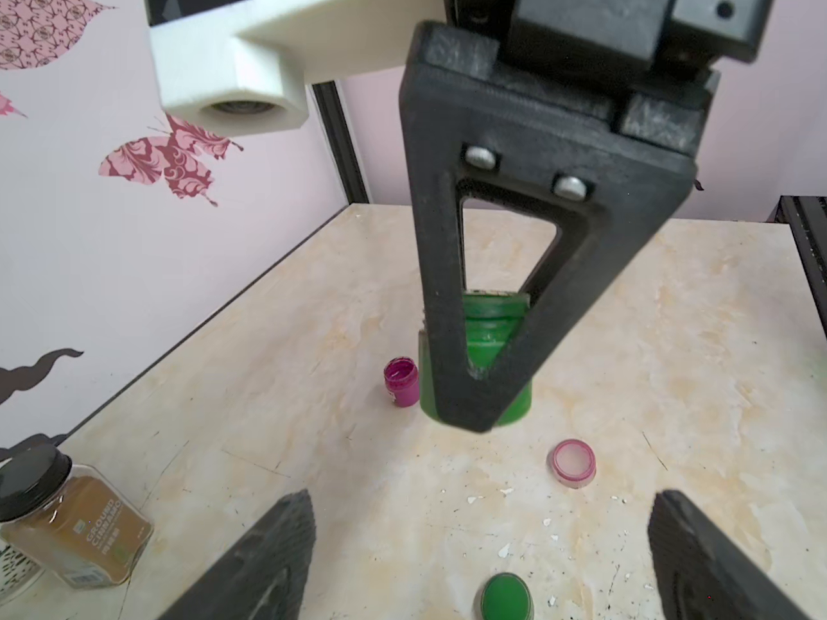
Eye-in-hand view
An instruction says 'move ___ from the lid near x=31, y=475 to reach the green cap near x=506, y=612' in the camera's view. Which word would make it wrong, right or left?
left

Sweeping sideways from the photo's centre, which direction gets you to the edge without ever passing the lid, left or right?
right

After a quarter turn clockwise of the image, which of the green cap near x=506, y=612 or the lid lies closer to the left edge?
the green cap

